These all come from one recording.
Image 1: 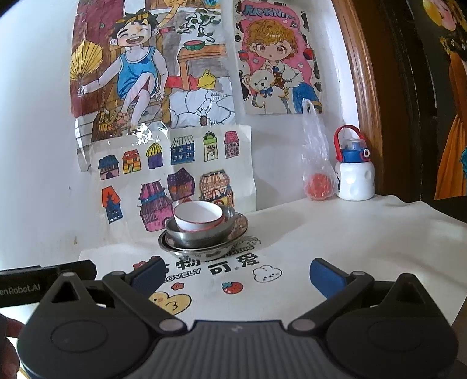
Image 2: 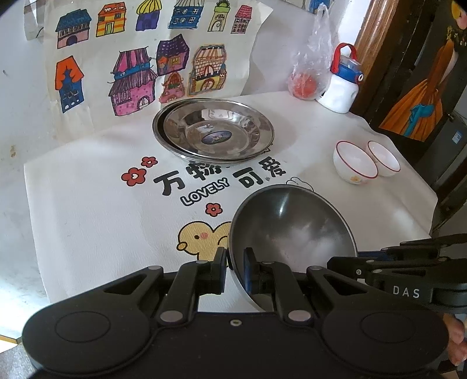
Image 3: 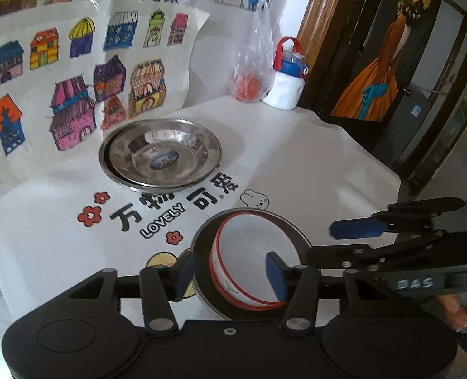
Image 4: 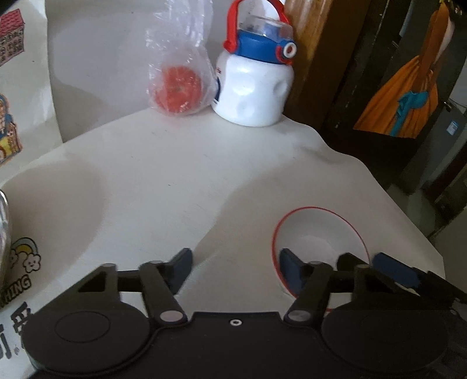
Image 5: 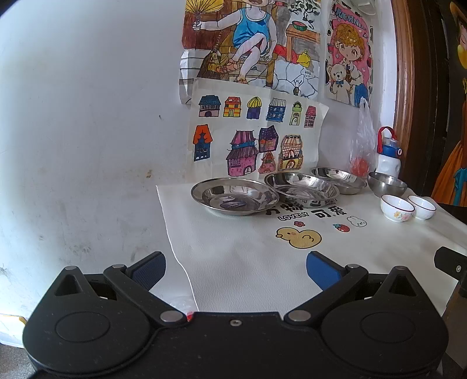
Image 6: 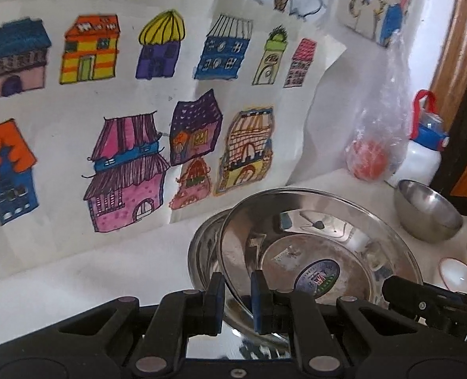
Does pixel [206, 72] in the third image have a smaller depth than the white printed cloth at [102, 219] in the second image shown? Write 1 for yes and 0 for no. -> 0
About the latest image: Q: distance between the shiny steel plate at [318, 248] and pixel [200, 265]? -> 9.2 centimeters
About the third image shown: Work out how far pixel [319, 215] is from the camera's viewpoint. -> 33.5 centimeters
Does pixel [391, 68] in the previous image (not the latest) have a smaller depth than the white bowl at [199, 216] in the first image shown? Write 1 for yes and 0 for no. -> 0
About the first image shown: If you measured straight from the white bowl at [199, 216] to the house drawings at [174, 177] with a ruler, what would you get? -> 13.1 centimeters
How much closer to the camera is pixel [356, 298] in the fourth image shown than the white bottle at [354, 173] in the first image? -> 43.7 centimeters
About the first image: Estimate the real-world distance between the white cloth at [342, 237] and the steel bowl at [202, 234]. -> 24.0 centimeters
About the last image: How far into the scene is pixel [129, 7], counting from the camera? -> 16.2 centimeters
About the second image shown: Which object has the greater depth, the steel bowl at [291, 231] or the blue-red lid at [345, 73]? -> The blue-red lid
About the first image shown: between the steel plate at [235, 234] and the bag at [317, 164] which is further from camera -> The bag
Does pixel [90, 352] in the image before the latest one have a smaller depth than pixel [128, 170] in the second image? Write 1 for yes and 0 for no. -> 1
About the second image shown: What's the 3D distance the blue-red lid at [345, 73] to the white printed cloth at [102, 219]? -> 58.1 centimeters
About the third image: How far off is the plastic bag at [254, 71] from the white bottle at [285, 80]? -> 8.8 centimeters
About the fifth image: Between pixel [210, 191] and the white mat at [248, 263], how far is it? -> 19.1 centimeters
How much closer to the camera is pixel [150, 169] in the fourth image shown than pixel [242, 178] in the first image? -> 32.5 centimeters
